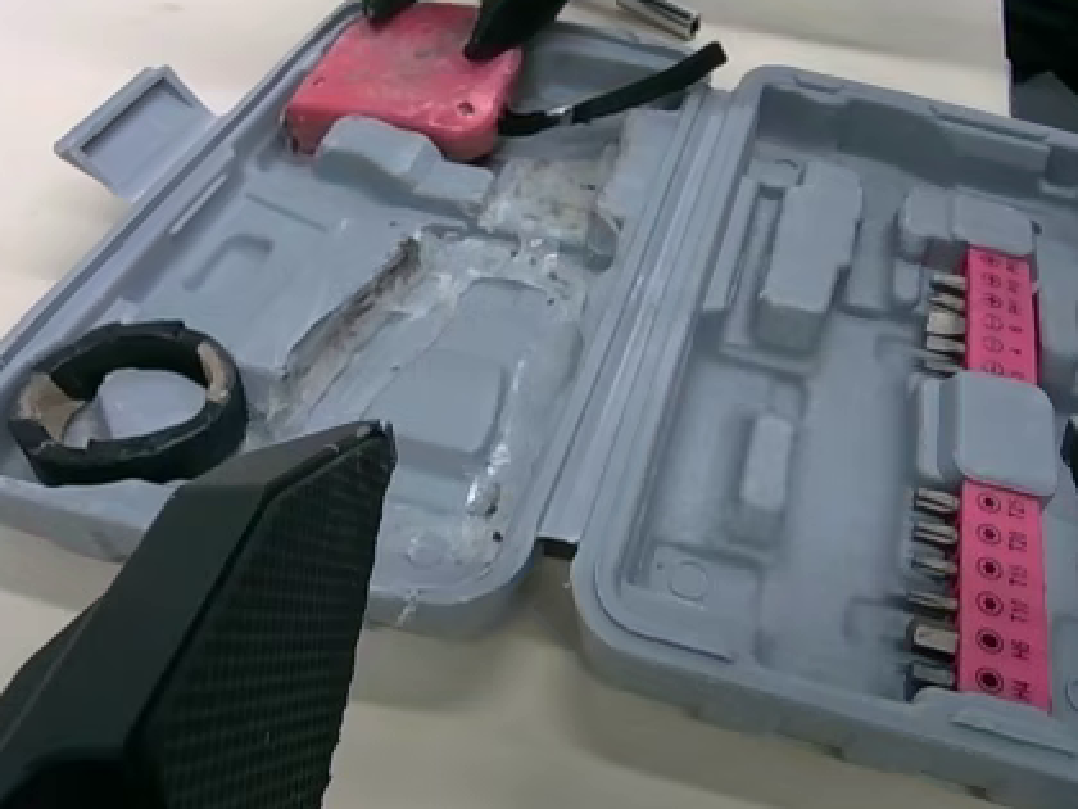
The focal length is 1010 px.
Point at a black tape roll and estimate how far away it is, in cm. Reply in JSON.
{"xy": [175, 453], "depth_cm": 19.8}
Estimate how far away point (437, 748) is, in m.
0.175
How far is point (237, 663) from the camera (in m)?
0.067
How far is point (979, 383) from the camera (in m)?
0.215
